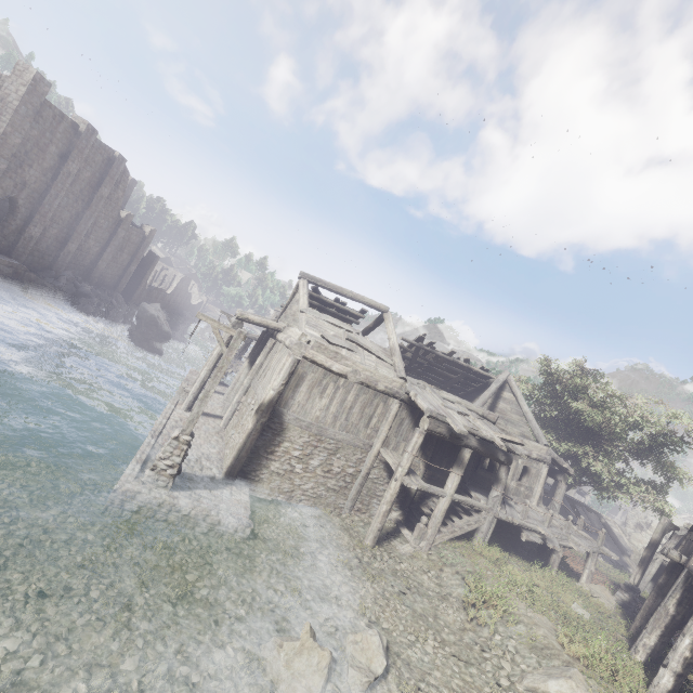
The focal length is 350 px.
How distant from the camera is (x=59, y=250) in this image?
31.3 metres

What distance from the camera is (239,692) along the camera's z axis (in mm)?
6000

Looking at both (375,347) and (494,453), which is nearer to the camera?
(494,453)

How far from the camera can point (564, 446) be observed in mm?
22938

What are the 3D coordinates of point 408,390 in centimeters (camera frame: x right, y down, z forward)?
(254, 179, 1415)

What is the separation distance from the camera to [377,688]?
22.9 feet

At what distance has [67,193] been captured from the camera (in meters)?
29.2

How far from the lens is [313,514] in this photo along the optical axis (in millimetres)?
13562

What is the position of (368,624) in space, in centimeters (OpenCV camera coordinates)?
(55, 694, 866)

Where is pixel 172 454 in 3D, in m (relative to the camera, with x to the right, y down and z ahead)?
(-5.15, 3.19, 10.27)

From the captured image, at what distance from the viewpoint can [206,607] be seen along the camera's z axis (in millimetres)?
7445

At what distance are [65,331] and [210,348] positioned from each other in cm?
3174

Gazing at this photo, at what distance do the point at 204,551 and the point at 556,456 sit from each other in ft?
56.3

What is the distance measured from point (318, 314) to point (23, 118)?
2571 centimetres

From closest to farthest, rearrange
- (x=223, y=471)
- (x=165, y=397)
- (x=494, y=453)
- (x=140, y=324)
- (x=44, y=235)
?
(x=223, y=471)
(x=494, y=453)
(x=165, y=397)
(x=44, y=235)
(x=140, y=324)

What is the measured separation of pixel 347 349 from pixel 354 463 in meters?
4.76

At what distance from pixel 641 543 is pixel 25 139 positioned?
224 ft

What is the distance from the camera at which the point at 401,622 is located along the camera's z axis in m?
9.09

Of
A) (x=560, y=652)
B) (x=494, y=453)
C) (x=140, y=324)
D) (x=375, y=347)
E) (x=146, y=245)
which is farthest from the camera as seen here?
(x=146, y=245)

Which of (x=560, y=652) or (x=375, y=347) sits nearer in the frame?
(x=560, y=652)

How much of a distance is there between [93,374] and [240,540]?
1417 centimetres

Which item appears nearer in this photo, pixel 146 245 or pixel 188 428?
pixel 188 428

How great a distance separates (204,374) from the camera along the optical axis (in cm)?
1662
